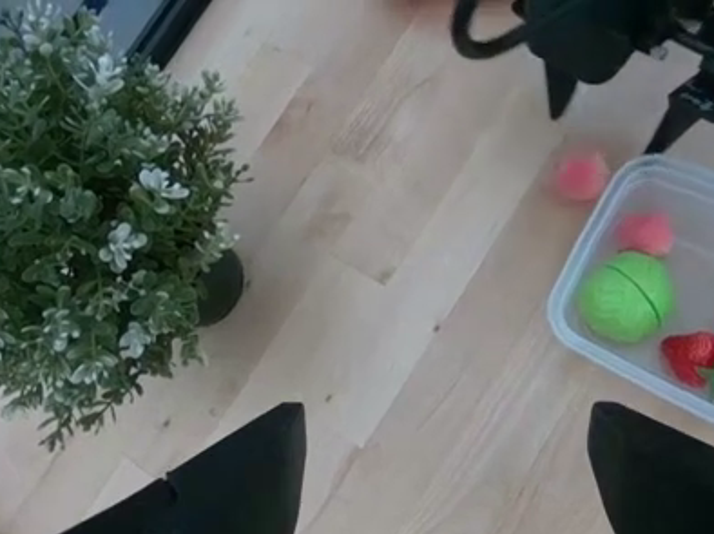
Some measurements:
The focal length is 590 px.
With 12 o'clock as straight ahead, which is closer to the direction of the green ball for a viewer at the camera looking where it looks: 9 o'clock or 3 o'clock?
3 o'clock
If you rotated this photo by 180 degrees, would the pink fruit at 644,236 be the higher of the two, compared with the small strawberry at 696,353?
no
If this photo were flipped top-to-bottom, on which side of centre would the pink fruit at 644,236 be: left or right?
right
